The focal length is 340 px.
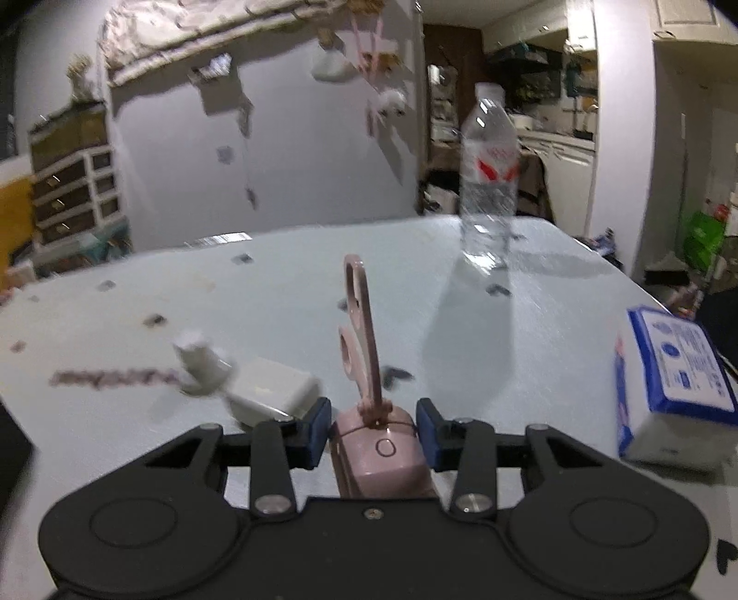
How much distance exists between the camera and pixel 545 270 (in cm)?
38.8

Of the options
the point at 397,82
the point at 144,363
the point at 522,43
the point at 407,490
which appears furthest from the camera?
the point at 522,43

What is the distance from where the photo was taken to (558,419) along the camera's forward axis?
19.9 centimetres

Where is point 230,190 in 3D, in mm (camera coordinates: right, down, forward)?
(-507, -449, 1053)

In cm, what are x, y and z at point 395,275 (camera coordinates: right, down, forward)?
(2.1, -5.1, 38.9)

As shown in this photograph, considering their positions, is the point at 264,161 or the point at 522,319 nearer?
the point at 522,319

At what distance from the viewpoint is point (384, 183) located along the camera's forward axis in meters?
1.099

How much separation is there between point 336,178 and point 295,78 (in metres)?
0.382

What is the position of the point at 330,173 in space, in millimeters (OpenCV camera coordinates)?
(-156, -488, 1063)

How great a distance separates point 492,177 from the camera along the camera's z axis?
344 millimetres

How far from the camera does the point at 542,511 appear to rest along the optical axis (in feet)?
0.162

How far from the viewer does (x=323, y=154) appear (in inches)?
40.49

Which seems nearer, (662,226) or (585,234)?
(662,226)

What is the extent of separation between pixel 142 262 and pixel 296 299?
0.372 meters

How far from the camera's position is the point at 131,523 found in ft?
0.132

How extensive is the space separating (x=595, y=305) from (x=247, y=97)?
112.6cm

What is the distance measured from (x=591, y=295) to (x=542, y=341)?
0.405ft

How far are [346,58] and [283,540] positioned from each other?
46.62 inches

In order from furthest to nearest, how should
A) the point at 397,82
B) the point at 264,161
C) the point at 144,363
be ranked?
the point at 264,161 → the point at 397,82 → the point at 144,363

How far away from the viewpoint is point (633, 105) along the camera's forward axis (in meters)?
0.989

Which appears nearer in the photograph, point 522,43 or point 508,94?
point 522,43

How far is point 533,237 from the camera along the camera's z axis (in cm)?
48.6

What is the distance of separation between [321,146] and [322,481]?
1.078 m
